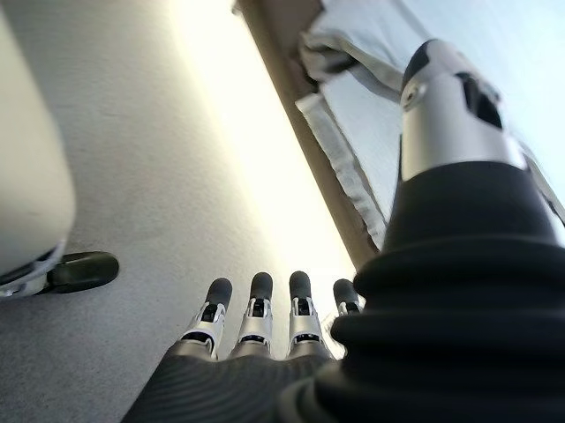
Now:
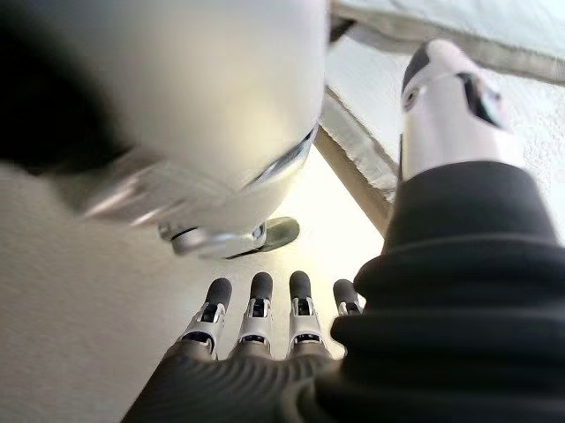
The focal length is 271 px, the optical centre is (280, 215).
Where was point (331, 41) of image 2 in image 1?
[338, 74]
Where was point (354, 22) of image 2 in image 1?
[358, 66]
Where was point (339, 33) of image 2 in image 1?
[345, 70]
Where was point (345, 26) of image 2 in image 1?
[351, 67]
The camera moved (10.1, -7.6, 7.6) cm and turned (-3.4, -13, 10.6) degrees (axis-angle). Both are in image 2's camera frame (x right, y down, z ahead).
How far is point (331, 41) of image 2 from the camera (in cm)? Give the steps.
Match in image 1: (338, 74)
Lens distortion: small
Without the rotation = (338, 74) rotated by (3.4, 13, -10.6) degrees = (377, 27)
Disparity in x = 377 − 331 = 46 px
Pixels from centre = 377 − 280 = 97 px
Depth = (focal length × move right − pixels from centre × move ahead) / disparity = (271 × 10.1 − 97 × 7.6) / 46 = (2737.1 − 737.2) / 46 = 1999.9 / 46 = 43.5 cm
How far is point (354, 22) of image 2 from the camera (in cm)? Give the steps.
Match in image 1: (358, 66)
Lens distortion: small
Without the rotation = (358, 66) rotated by (3.4, 13, -10.6) degrees = (399, 10)
Disparity in x = 399 − 354 = 45 px
Pixels from centre = 399 − 280 = 119 px
Depth = (focal length × move right − pixels from centre × move ahead) / disparity = (271 × 10.1 − 119 × 7.6) / 45 = (2737.1 − 904.4) / 45 = 1832.7 / 45 = 40.7 cm
